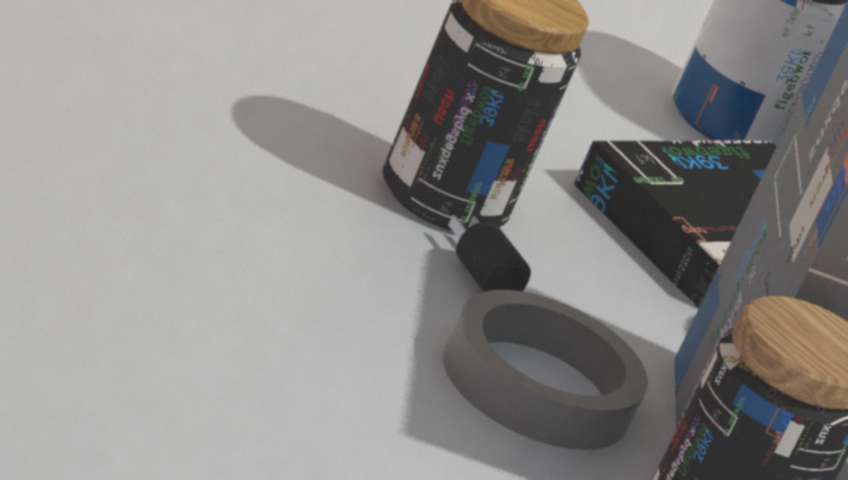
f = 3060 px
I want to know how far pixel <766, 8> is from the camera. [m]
1.80 m.
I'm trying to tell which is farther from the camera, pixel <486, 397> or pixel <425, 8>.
Pixel <425, 8>.
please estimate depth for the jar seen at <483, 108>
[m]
1.58 m.
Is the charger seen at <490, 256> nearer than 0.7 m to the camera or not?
No.
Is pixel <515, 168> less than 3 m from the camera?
Yes.
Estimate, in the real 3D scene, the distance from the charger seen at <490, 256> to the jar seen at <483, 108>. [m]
0.08 m.
